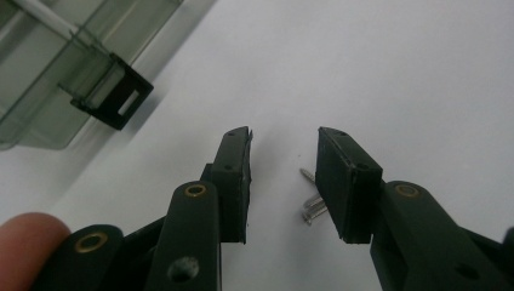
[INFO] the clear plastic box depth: 92mm.
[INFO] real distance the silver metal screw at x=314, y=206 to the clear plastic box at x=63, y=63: 121mm.
